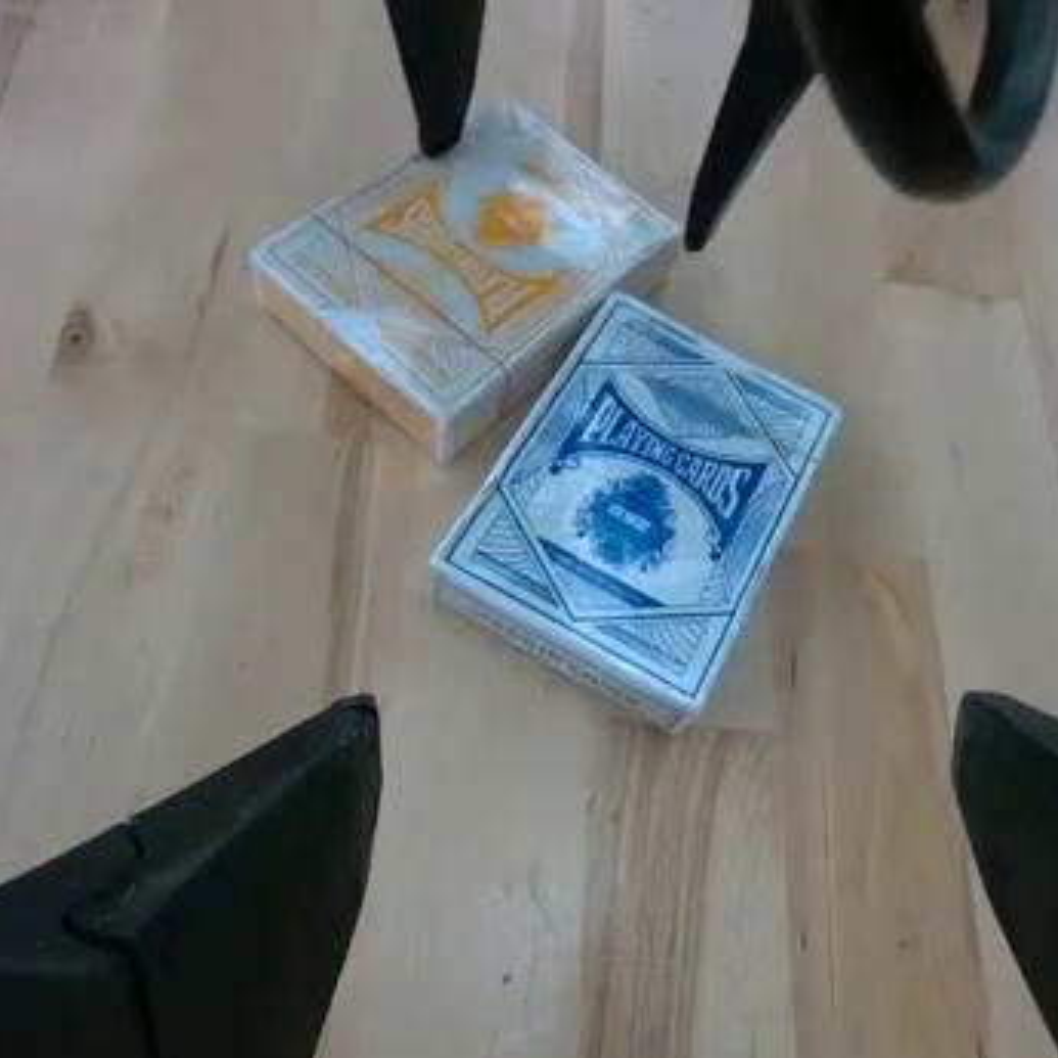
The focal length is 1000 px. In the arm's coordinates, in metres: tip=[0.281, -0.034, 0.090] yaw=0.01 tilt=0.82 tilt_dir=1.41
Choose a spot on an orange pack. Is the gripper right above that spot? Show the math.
Orange pack: pixel (470, 262)
Where the gripper would land: (543, 880)
Gap right in the picture ≈ -0.024 m
Gap up in the picture ≈ 0.144 m
Picture right, in the arm's axes = (cos(yaw), sin(yaw)) = (cos(0.01), sin(0.01)) = (1.000, 0.010)
Picture up, in the arm's axes = (-sin(yaw), cos(yaw)) = (-0.010, 1.000)
Move = gap right * picture right + gap up * picture up = -0.024 * (1.000, 0.010) + 0.144 * (-0.010, 1.000) = (-0.025, 0.144) m
New position = tip + move = (0.281, -0.034) + (-0.025, 0.144) = (0.256, 0.110) m
Length of the move = sqrt((-0.025)^2 + 0.144^2) = 0.146 m
Lined up (within 0.02 m)? 0.146 >= 0.02, so no
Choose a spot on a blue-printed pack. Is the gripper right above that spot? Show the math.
Blue-printed pack: pixel (639, 504)
Where the gripper would land: (543, 880)
Gap right in the picture ≈ 0.018 m
Gap up in the picture ≈ 0.080 m
Picture right, in the arm's axes = (cos(yaw), sin(yaw)) = (cos(0.01), sin(0.01)) = (1.000, 0.010)
Picture up, in the arm's axes = (-sin(yaw), cos(yaw)) = (-0.010, 1.000)
Move = gap right * picture right + gap up * picture up = 0.018 * (1.000, 0.010) + 0.080 * (-0.010, 1.000) = (0.017, 0.080) m
New position = tip + move = (0.281, -0.034) + (0.017, 0.080) = (0.298, 0.046) m
Length of the move = sqrt(0.017^2 + 0.080^2) = 0.082 m
Lined up (within 0.02 m)? 0.082 >= 0.02, so no
